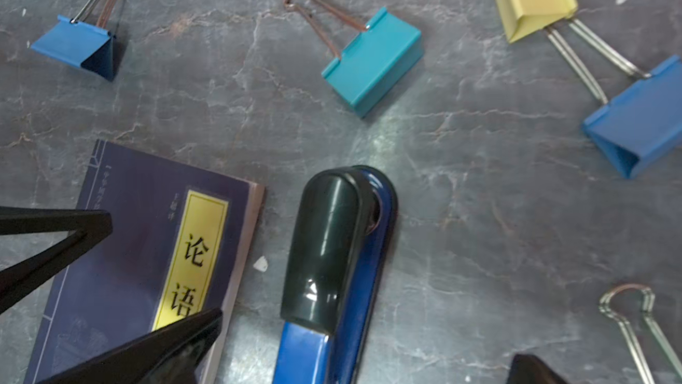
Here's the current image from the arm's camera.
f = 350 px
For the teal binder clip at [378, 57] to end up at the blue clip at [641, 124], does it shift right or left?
right

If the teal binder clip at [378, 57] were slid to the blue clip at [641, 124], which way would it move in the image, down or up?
down

